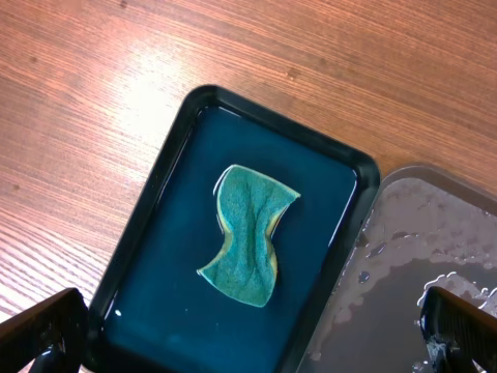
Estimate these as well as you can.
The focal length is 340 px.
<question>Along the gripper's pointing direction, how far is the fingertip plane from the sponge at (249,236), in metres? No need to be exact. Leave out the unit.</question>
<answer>0.18</answer>
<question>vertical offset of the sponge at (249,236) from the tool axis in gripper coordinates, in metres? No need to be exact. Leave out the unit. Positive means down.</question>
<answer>0.10</answer>
